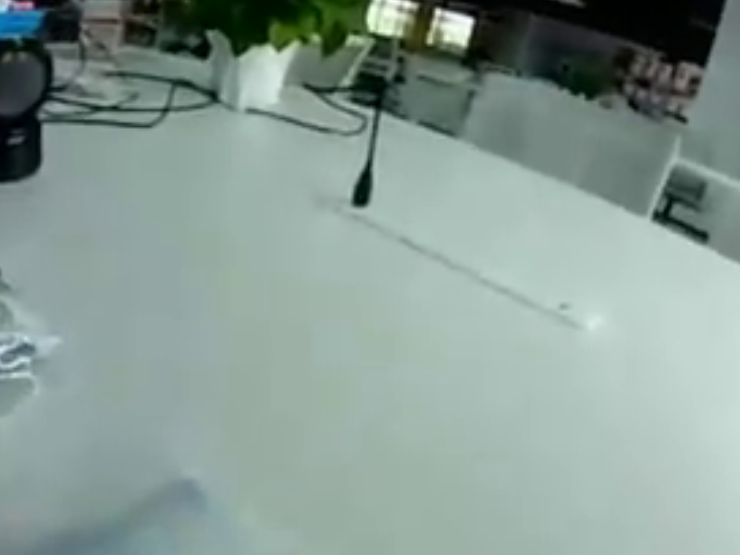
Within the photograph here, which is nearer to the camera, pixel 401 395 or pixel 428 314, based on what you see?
pixel 401 395

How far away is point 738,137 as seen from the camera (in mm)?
4124

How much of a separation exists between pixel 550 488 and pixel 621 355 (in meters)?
0.19

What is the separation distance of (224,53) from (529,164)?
0.63 meters

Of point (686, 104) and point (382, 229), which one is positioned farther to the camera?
point (686, 104)

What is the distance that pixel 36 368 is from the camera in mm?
249

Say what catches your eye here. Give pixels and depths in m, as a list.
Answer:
- gooseneck microphone (363, 180): 0.567 m
- table (610, 455): 0.286 m

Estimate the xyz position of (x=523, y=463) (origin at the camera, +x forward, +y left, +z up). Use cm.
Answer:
(26.7, -7.5, -9.1)

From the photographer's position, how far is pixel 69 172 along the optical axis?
511 mm

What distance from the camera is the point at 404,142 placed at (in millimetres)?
936

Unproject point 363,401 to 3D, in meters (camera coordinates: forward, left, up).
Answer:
(0.288, 0.004, -0.062)

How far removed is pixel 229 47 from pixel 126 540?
0.93 metres

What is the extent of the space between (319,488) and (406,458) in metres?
0.05

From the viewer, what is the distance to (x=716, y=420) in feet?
1.13

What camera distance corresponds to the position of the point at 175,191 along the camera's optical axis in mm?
509

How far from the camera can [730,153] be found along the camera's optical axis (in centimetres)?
420.1

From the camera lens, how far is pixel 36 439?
210 mm

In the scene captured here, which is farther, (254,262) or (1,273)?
(254,262)
